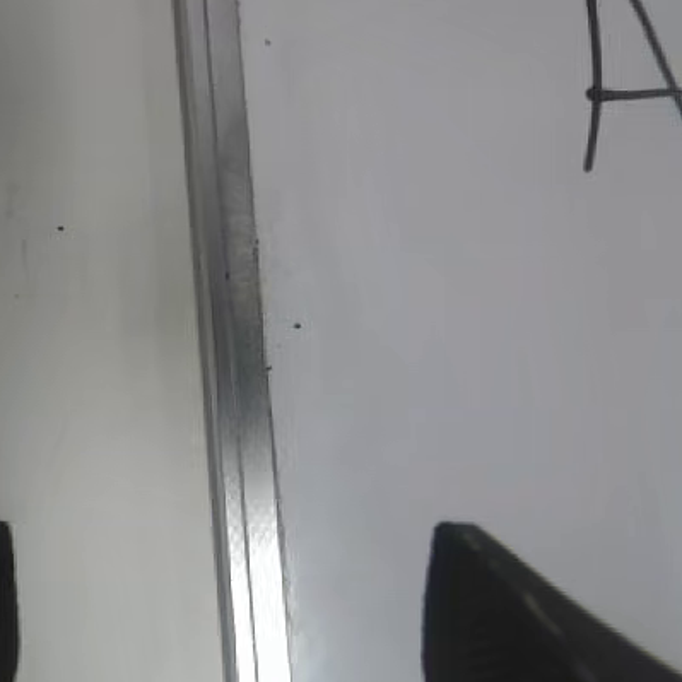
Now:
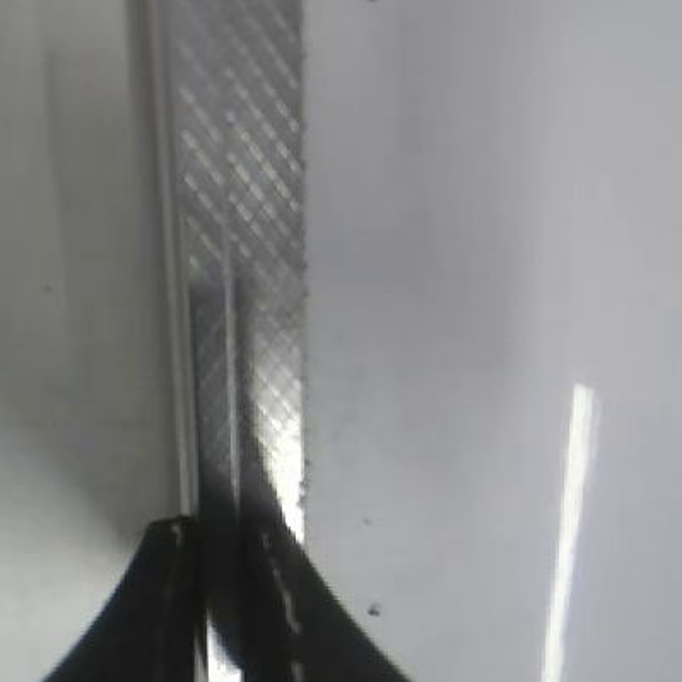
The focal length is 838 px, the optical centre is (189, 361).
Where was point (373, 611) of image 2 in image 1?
[296, 346]
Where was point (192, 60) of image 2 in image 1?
[198, 80]
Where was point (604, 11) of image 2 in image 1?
[371, 64]
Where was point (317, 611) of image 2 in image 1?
on the gripper
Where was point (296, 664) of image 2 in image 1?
on the gripper
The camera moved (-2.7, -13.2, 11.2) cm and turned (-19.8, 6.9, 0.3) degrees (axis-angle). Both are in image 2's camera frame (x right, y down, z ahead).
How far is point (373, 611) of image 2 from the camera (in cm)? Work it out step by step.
Same point in image 1: (296, 346)
Lens distortion: small
Without the rotation = (296, 346) rotated by (19.8, -6.9, -0.3) degrees = (196, 43)
Shift in y = 43 − 611 = -568 px
Pixels from centre = 43 − 361 = -318 px
Depth = (focal length × move down − pixels from centre × move ahead) ÷ shift = (838 × (-13.2) − (-318) × 11.2) ÷ (-568) = (-11061.6 − (-3561.6)) ÷ (-568) = -7500 ÷ (-568) = 13.2 cm
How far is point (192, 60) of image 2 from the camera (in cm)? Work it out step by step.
Same point in image 1: (198, 80)
Lens distortion: small
Without the rotation = (198, 80) rotated by (19.8, -6.9, -0.3) degrees = (84, -305)
Shift in y = -305 − 60 = -365 px
Pixels from centre = -305 − 361 = -666 px
Depth = (focal length × move down − pixels from centre × move ahead) ÷ shift = (838 × (-13.2) − (-666) × 11.2) ÷ (-365) = (-11061.6 − (-7459.2)) ÷ (-365) = -3602.4 ÷ (-365) = 9.9 cm
